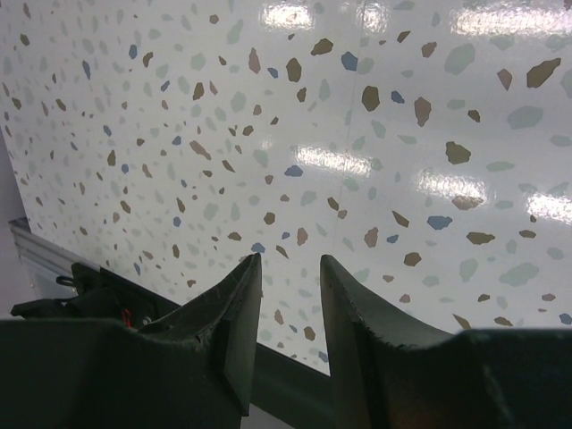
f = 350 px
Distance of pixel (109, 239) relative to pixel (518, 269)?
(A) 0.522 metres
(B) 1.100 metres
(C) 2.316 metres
A

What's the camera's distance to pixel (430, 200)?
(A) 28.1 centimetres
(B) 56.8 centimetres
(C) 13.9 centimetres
A

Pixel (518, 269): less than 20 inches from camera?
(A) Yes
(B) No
A

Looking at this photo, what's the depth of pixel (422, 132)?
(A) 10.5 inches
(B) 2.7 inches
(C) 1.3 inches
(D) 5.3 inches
A

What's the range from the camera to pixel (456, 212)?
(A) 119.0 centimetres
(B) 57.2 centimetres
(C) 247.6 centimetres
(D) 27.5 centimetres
D

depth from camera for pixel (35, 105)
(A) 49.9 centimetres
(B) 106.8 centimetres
A

